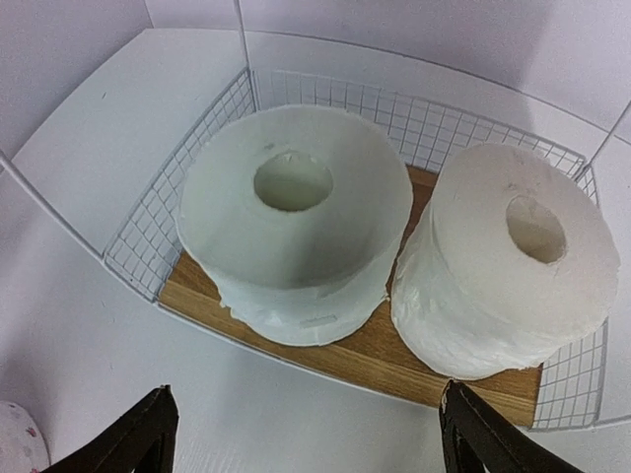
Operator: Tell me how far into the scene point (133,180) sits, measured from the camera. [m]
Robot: Approx. 0.31 m.
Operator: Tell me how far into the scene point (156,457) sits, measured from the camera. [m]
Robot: Approx. 0.08 m.
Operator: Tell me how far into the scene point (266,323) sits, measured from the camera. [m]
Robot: Approx. 0.17 m.
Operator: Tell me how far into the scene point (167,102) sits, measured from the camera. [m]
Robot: Approx. 0.37 m.
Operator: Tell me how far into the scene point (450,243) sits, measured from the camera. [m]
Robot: Approx. 0.14 m.
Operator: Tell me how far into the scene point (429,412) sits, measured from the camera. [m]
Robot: Approx. 0.20 m.
